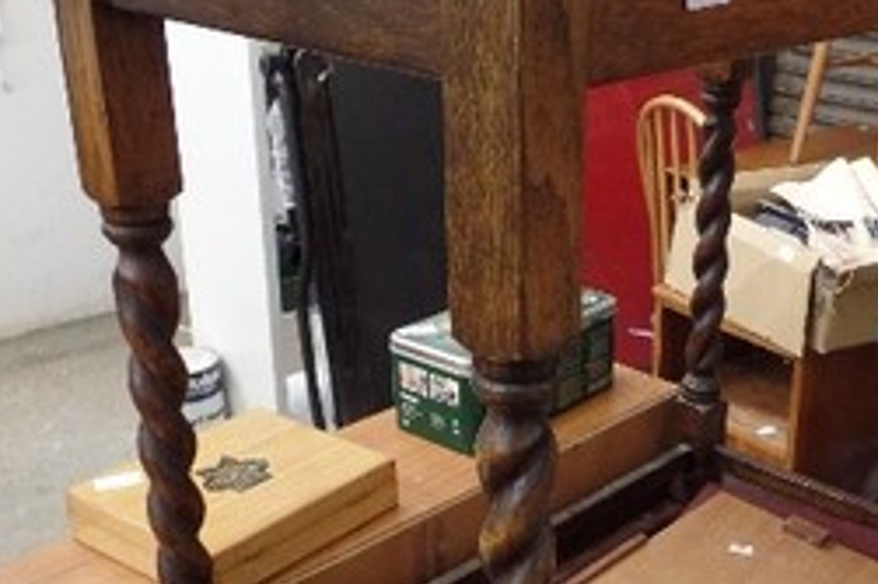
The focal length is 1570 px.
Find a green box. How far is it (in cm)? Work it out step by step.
Location: (452, 372)
Edge pixels: (397, 393), (610, 344)
Span in pixels = sqrt((610 - 397)^2 + (393 - 344)^2) = 219 px
True span ≈ 19.5 cm
Distance = focal length * true span / span in pixels = 1570 * 19.5 / 219 = 139.8 cm
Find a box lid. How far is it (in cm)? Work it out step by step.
Location: (246, 498)
Edge pixels: (71, 526), (393, 477)
Span in pixels = sqrt((393 - 71)^2 + (526 - 477)^2) = 326 px
True span ≈ 25.4 cm
Distance = focal length * true span / span in pixels = 1570 * 25.4 / 326 = 122.3 cm
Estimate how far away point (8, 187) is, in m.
3.203
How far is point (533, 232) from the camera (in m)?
0.802
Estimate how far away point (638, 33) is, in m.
0.823
